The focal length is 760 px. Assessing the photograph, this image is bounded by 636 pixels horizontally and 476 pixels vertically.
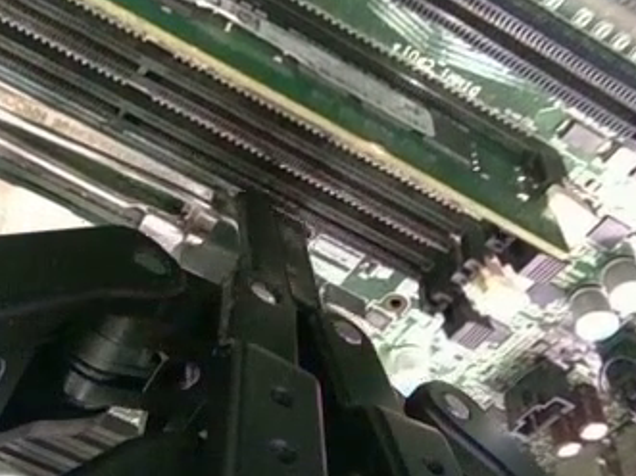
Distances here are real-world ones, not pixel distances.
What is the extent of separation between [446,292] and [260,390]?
0.074 metres

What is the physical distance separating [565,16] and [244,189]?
0.065 m

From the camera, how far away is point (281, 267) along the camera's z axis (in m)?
0.136

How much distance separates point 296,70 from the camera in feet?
0.392

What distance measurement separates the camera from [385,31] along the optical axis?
0.140 meters

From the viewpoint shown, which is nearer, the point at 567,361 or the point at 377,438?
the point at 377,438

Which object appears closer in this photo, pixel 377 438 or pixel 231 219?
pixel 377 438

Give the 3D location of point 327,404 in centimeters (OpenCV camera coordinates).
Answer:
(0.1, 2.4, 11.0)

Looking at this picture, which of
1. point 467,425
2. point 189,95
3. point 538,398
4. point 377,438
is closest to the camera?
point 377,438

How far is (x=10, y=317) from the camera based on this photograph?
0.289ft

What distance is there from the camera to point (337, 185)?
0.155 m

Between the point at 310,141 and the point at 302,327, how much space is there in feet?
0.132

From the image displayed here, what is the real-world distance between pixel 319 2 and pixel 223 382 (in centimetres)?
7.5

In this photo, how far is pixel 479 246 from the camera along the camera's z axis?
0.155 meters

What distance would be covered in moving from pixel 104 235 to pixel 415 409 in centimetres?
5.6

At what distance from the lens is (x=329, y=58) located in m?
0.129

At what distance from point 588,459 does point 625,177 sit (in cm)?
7.9

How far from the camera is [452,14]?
12.8 centimetres

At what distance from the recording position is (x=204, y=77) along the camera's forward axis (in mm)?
145

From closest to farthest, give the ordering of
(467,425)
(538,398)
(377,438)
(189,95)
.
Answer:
(377,438)
(467,425)
(189,95)
(538,398)

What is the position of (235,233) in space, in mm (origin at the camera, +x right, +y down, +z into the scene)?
(-16, -1, 144)

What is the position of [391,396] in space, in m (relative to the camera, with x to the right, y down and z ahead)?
(0.011, 0.024, 0.117)
